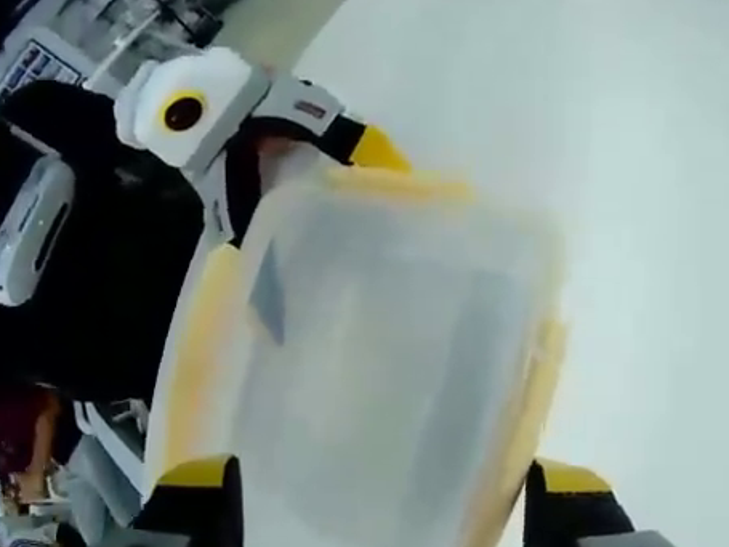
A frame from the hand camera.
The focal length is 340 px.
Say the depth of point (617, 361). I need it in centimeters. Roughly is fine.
13

